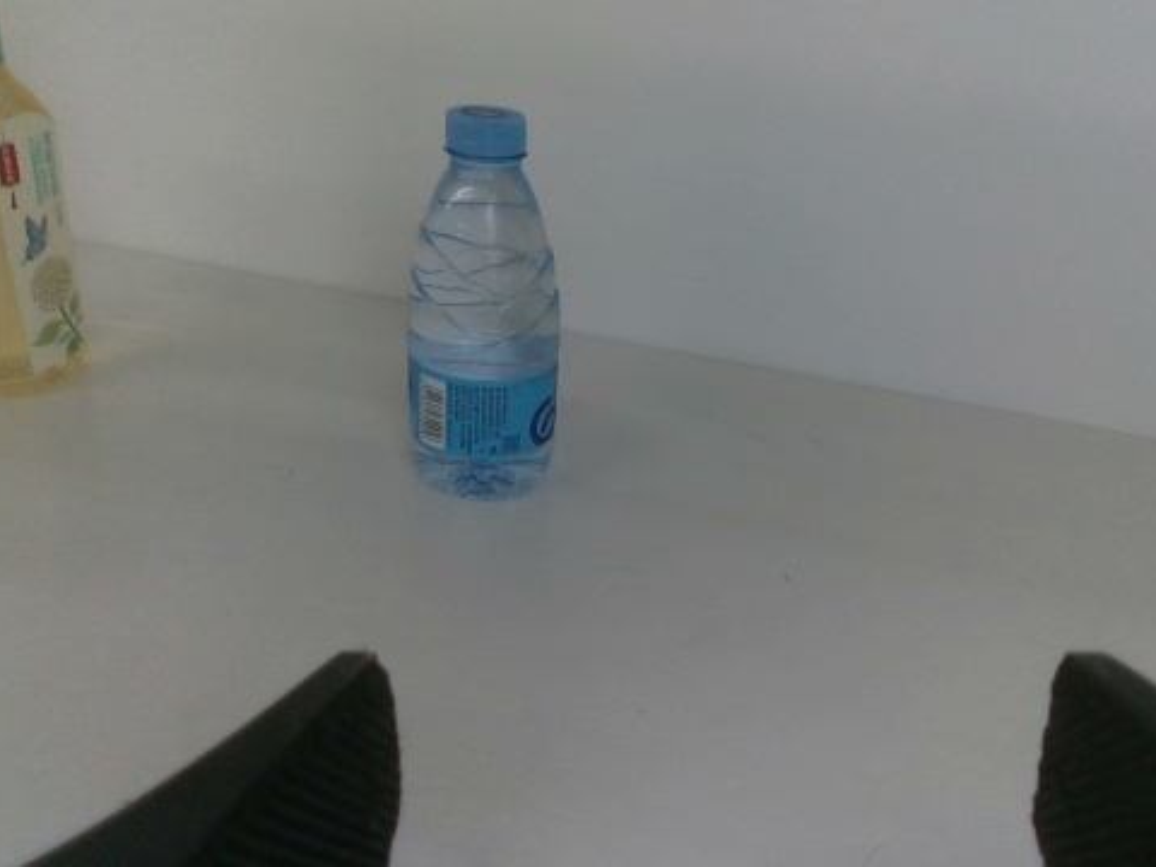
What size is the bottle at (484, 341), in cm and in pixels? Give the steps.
Real size ≈ 16.4 cm
Opposite edges: (484, 107), (484, 497)
Apparent size = 497 − 107 = 390 px
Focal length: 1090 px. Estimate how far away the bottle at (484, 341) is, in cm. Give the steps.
Depth = focal length × real size / apparent size = 1090 × 16.4 / 390 = 45.8 cm
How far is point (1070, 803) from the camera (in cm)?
11.0
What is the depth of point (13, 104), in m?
0.471
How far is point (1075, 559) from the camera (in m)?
0.499
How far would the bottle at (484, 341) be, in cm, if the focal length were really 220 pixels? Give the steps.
Depth = focal length × real size / apparent size = 220 × 16.4 / 390 = 9.3 cm
